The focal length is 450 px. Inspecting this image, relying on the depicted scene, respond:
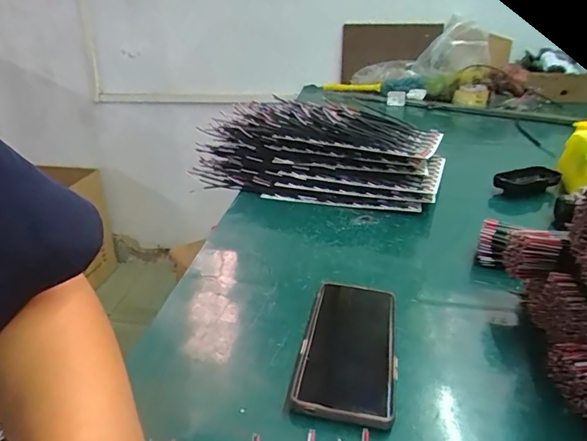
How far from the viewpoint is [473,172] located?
1033mm

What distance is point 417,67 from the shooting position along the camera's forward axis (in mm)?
1202

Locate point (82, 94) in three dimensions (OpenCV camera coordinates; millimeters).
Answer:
(-746, -446, 1595)

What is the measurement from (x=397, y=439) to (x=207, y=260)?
0.920ft

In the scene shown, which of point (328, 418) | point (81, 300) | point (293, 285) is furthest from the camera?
point (293, 285)

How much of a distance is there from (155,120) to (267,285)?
120.2 centimetres

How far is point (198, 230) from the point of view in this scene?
1.665 meters

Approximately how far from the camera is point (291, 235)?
1.915 feet

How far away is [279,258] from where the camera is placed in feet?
1.742

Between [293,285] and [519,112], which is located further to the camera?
[519,112]

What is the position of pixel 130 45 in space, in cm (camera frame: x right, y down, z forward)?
(-57.3, -61.3, 158.1)

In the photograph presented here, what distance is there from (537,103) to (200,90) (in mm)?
1028

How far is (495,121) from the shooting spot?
105.9cm

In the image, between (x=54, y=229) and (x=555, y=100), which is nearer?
(x=54, y=229)

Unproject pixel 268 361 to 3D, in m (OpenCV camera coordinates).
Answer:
(-0.021, 0.119, 0.380)

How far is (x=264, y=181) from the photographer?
0.701 metres

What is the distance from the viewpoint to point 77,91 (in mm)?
1593

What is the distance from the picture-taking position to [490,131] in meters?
1.072

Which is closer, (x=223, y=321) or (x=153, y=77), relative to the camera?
(x=223, y=321)

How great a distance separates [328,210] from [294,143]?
0.127 meters

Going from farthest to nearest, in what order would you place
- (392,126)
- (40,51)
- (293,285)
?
(40,51) → (392,126) → (293,285)

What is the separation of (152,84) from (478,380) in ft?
4.783

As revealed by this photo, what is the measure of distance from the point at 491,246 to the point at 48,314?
0.440 m
